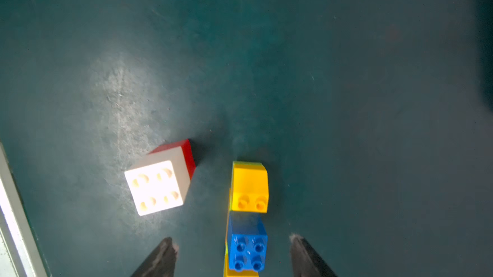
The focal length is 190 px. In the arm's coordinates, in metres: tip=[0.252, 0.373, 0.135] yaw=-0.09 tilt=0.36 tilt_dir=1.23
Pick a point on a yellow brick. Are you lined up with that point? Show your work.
Yellow brick: pixel (249, 173)
Where the gripper would land: (220, 177)
Error right in the picture ≈ 0.025 m
Error up in the picture ≈ 0.015 m
Picture right, in the arm's axes = (cos(yaw), sin(yaw)) = (cos(-0.09), sin(-0.09)) = (0.996, -0.090)
Picture up, in the arm's axes = (-sin(yaw), cos(yaw)) = (0.090, 0.996)
Move = error right × picture right + error up × picture up = 0.025 × (0.996, -0.090) + 0.015 × (0.090, 0.996) = (0.026, 0.013) m
New position = tip + move = (0.252, 0.373) + (0.026, 0.013) = (0.278, 0.386) m
Length of the move = √(0.026² + 0.013²) = 0.029 m
Lined up (within 0.02 m)? 0.029 ≥ 0.02, so no
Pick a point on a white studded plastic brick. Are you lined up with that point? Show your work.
White studded plastic brick: pixel (158, 178)
Where the gripper would land: (220, 177)
Error right in the picture ≈ -0.047 m
Error up in the picture ≈ 0.025 m
Picture right, in the arm's axes = (cos(yaw), sin(yaw)) = (cos(-0.09), sin(-0.09)) = (0.996, -0.090)
Picture up, in the arm's axes = (-sin(yaw), cos(yaw)) = (0.090, 0.996)
Move = error right × picture right + error up × picture up = -0.047 × (0.996, -0.090) + 0.025 × (0.090, 0.996) = (-0.045, 0.029) m
New position = tip + move = (0.252, 0.373) + (-0.045, 0.029) = (0.207, 0.402) m
Length of the move = √((-0.045)² + 0.029²) = 0.054 m
Lined up (within 0.02 m)? 0.054 ≥ 0.02, so no
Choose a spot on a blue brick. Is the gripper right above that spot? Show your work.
Blue brick: pixel (247, 234)
Where the gripper would land: (220, 177)
Error right in the picture ≈ 0.020 m
Error up in the picture ≈ -0.030 m
Picture right, in the arm's axes = (cos(yaw), sin(yaw)) = (cos(-0.09), sin(-0.09)) = (0.996, -0.090)
Picture up, in the arm's axes = (-sin(yaw), cos(yaw)) = (0.090, 0.996)
Move = error right × picture right + error up × picture up = 0.020 × (0.996, -0.090) + (-0.030) × (0.090, 0.996) = (0.017, -0.032) m
New position = tip + move = (0.252, 0.373) + (0.017, -0.032) = (0.269, 0.341) m
Length of the move = √(0.017² + (-0.032)²) = 0.036 m
Lined up (within 0.02 m)? 0.036 ≥ 0.02, so no
